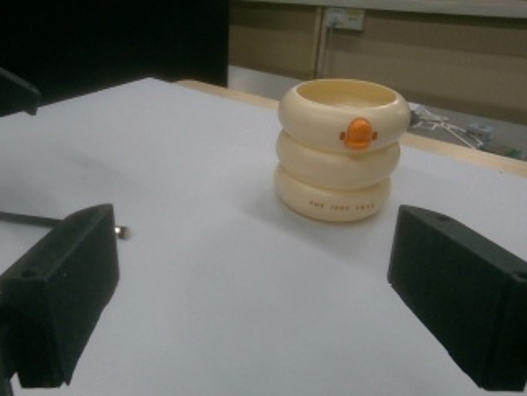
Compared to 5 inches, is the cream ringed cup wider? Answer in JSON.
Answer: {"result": false}
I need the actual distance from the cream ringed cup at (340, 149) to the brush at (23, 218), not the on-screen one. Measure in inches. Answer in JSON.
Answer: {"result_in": 11.0}
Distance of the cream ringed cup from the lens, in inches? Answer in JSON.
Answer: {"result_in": 10.5}
